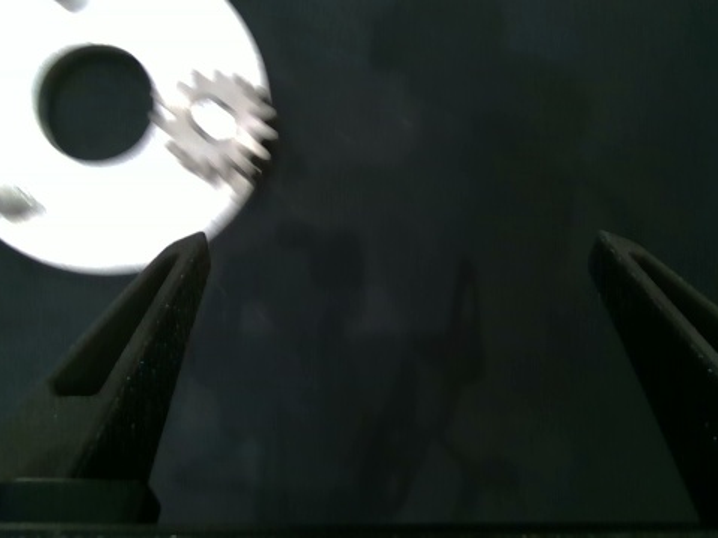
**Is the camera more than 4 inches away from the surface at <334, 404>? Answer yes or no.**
yes

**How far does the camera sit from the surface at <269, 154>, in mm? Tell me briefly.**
Seen from the camera, the surface at <269, 154> lies at a depth of 215 millimeters.

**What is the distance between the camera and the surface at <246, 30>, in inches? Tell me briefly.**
The camera is separated from the surface at <246, 30> by 8.3 inches.

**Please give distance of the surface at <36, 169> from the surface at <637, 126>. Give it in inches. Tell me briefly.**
The distance separating the surface at <36, 169> and the surface at <637, 126> is roughly 10.6 inches.

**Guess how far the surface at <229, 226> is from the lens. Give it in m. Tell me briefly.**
The surface at <229, 226> lies at roughly 0.215 meters from the camera.

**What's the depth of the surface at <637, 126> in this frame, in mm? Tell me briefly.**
The surface at <637, 126> is at a depth of 230 millimeters.

